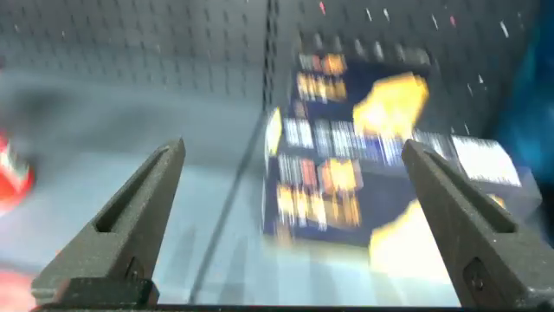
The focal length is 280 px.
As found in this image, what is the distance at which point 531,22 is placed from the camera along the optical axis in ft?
1.069

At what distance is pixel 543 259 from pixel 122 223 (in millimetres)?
106

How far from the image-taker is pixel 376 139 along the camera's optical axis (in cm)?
20.3

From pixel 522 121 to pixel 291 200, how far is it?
0.282 meters

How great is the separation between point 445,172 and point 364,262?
16.9cm

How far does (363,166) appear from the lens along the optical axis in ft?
0.612

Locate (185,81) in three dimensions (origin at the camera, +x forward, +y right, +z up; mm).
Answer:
(440, -139, 113)

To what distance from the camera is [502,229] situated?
7.7 centimetres

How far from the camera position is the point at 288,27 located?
370mm

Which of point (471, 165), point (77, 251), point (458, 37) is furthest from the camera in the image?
point (458, 37)

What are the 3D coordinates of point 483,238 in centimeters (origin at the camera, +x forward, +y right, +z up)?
(7.3, 5.4, -2.2)

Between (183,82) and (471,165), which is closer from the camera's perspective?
(471,165)

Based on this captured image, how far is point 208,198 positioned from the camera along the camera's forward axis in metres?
0.287

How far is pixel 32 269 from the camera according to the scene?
21.8 centimetres

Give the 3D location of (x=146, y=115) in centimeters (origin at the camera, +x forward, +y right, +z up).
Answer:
(39.3, -17.8, 5.4)

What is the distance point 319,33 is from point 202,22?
0.515 ft

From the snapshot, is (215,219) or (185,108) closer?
(215,219)

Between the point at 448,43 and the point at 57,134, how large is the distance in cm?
49.9

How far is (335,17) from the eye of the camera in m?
0.357

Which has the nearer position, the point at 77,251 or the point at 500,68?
the point at 77,251

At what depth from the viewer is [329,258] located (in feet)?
0.800

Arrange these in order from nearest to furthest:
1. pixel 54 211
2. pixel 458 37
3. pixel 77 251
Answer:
1. pixel 77 251
2. pixel 54 211
3. pixel 458 37

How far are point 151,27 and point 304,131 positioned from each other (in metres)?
0.314
